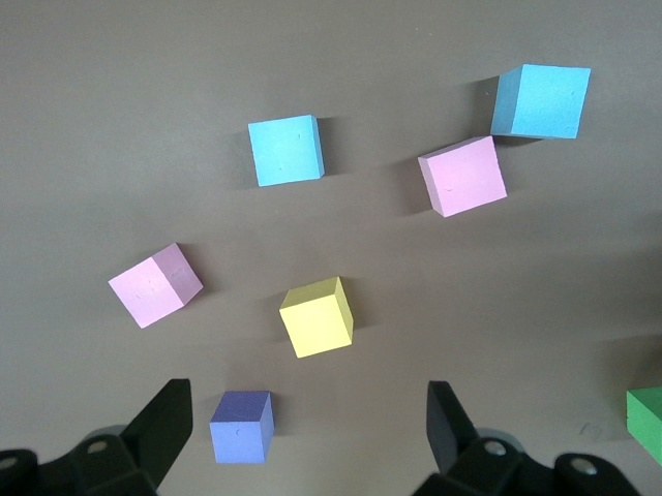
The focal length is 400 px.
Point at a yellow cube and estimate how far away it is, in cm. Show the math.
Location: (316, 314)
Edge pixels: (307, 285), (326, 350)
Span in the image = sqrt((326 - 307)**2 + (350 - 285)**2) = 68 px
True span ~ 7.5 cm
Distance = focal length * true span / span in the image = 400 * 7.5 / 68 = 44.1 cm
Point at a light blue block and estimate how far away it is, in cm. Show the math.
Location: (539, 97)
Edge pixels: (497, 98), (582, 104)
Span in the image = sqrt((582 - 497)**2 + (104 - 98)**2) = 85 px
True span ~ 7.7 cm
Distance = focal length * true span / span in the image = 400 * 7.7 / 85 = 36.2 cm
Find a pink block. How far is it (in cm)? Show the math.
Location: (155, 288)
Edge pixels: (142, 261), (172, 312)
Span in the image = sqrt((172 - 142)**2 + (312 - 261)**2) = 59 px
True span ~ 6.3 cm
Distance = focal length * true span / span in the image = 400 * 6.3 / 59 = 42.7 cm
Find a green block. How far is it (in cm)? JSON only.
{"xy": [644, 402], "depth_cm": 46.9}
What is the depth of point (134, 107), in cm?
43.3
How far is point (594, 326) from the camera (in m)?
0.473
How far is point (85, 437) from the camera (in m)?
0.554
